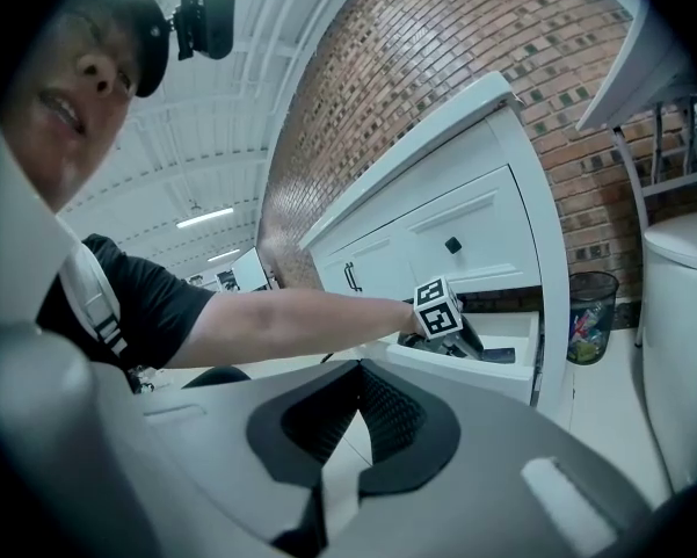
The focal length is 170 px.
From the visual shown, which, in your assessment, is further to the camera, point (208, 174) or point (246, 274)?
point (246, 274)

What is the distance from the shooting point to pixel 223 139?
188.2 centimetres

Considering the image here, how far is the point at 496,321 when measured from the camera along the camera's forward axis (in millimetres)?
337

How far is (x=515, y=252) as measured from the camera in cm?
24.0

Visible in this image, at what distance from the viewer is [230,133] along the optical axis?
1.840 metres

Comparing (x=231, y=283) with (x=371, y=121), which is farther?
(x=231, y=283)

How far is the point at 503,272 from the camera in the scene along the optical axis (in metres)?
0.266

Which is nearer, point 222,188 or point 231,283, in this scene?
point 222,188

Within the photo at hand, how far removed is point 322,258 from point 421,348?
2.176 feet

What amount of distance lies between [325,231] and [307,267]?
1.809 metres

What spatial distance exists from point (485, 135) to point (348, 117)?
3.838 ft

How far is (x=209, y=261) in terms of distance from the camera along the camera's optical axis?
4.448 m

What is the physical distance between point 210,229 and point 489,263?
16.976 feet

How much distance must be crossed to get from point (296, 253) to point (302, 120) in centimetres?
179.7

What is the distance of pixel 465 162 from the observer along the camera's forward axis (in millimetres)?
253

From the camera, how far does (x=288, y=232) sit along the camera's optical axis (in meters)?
2.700

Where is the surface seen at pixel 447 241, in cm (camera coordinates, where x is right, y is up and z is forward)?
(21.0, 7.9, 33.7)

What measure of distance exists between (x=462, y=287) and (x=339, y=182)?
4.206ft

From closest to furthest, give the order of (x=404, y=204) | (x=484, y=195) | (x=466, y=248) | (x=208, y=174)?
(x=484, y=195)
(x=466, y=248)
(x=404, y=204)
(x=208, y=174)

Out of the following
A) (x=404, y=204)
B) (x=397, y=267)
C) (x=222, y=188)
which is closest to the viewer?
(x=404, y=204)

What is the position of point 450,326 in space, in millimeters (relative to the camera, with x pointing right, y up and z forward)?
(170, -81, 262)

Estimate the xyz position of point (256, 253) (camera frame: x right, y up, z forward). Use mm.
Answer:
(-2042, 558, 3662)

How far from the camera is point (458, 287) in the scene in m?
0.356
